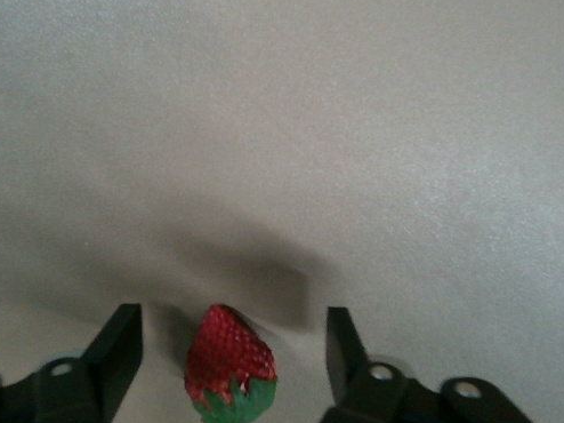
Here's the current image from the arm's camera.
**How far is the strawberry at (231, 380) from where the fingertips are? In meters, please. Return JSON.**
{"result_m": 0.025}

